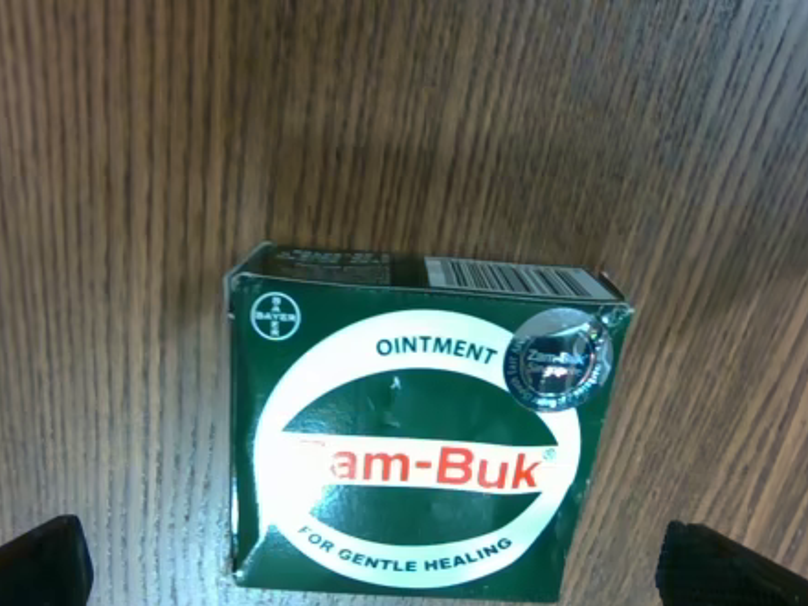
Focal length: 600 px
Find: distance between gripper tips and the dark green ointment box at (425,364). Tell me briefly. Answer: Around 3.0 cm, I'd say.
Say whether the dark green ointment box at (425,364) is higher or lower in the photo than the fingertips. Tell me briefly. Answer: In the photo, the dark green ointment box at (425,364) appears higher than the fingertips.
